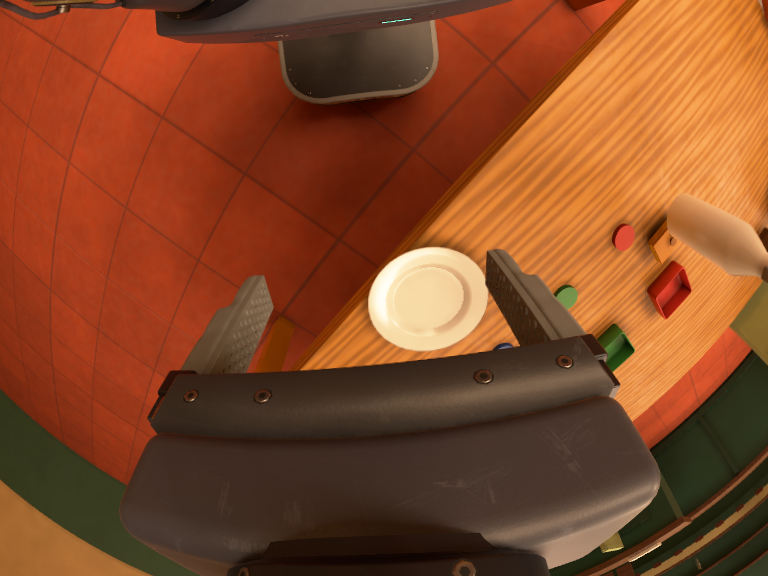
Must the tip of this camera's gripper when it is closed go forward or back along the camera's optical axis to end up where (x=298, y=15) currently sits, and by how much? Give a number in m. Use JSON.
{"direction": "forward", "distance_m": 0.102}

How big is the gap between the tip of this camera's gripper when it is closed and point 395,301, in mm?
441

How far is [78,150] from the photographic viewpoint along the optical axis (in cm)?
104.7

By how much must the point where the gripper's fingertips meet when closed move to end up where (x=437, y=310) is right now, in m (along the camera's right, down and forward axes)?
(0.104, 0.046, 0.453)

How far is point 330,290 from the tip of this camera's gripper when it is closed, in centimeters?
134.6

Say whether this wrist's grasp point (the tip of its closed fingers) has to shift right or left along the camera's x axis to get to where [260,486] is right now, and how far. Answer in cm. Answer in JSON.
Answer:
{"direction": "left", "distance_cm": 1.8}

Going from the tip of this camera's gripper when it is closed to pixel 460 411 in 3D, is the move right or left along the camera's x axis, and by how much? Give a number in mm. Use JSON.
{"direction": "right", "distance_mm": 19}

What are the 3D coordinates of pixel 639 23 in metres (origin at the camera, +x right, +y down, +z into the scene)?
(0.468, -0.484, 0.338)

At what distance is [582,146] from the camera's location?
469 millimetres

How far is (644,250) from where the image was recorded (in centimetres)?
57.0

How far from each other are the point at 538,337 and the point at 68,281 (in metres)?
2.379

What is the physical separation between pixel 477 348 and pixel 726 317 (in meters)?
0.969

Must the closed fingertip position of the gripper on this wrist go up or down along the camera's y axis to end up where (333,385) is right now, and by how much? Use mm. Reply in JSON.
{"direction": "down", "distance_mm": 26}

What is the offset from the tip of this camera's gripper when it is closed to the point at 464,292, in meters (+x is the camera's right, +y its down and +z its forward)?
(0.151, 0.013, 0.433)

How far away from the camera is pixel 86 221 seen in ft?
4.043

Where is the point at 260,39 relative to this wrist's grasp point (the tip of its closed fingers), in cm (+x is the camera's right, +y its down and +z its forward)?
(-15.1, -30.9, 15.3)

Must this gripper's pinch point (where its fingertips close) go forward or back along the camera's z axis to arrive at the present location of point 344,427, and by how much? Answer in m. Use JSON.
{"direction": "back", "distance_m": 0.102}

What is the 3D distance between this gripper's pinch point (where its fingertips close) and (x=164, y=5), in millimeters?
350

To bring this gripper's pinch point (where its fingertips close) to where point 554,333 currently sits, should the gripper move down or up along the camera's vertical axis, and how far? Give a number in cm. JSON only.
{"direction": "down", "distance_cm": 1.9}

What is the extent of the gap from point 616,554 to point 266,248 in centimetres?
344.1
